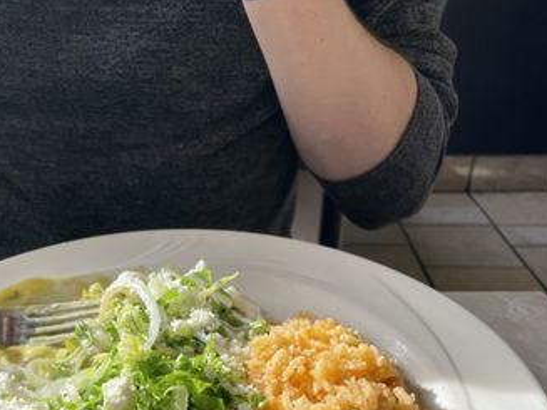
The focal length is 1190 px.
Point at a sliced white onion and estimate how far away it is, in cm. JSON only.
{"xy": [143, 295], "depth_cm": 47.5}
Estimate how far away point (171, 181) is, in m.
0.564
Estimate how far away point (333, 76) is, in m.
0.505
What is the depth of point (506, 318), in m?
0.537
